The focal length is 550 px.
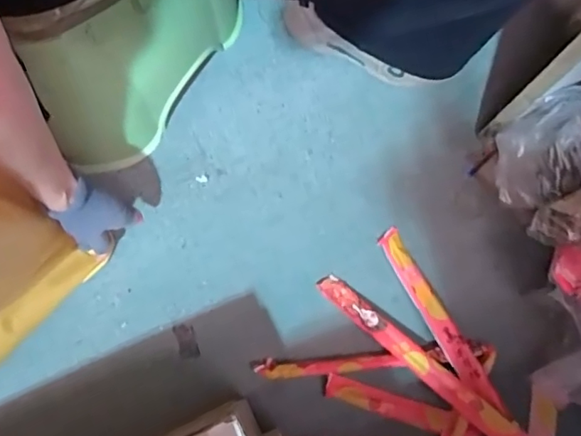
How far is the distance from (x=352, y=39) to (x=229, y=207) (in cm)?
24.6

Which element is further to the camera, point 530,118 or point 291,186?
point 291,186

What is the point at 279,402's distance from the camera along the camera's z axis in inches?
25.43

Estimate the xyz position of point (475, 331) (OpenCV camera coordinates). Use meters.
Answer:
(0.213, 0.131, 0.652)

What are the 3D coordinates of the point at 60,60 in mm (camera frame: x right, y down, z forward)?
(-216, -147, 496)

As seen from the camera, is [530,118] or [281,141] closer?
[530,118]

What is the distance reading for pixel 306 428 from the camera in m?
0.636

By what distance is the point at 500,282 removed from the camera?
0.662 metres

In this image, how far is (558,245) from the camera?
0.581 meters

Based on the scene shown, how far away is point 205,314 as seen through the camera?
0.643 metres

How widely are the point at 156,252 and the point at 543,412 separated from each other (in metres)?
0.479

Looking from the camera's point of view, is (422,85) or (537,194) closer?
(537,194)

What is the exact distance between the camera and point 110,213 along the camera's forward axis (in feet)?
1.749

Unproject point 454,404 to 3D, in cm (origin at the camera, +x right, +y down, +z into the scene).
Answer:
(17.4, 20.0, 60.5)

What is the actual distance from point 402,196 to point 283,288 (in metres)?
0.185

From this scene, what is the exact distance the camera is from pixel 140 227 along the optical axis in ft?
2.173

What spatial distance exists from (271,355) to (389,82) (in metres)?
0.373

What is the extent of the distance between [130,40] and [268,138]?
0.220m

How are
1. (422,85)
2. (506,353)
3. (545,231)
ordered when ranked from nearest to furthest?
(545,231), (506,353), (422,85)

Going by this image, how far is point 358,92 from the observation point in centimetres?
71.6

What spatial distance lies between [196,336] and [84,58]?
1.077 ft

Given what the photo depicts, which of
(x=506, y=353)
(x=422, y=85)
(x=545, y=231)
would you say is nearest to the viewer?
(x=545, y=231)

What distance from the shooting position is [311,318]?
2.125 ft
